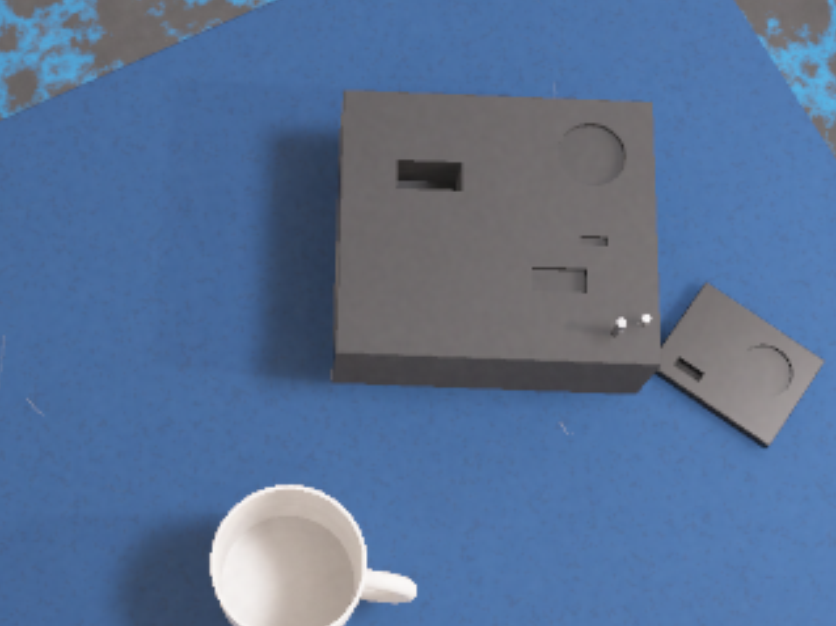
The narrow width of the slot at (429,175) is 17 millimeters.
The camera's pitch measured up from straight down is 18°.
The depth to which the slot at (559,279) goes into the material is 5 millimeters.
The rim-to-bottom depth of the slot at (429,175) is 31 millimeters.
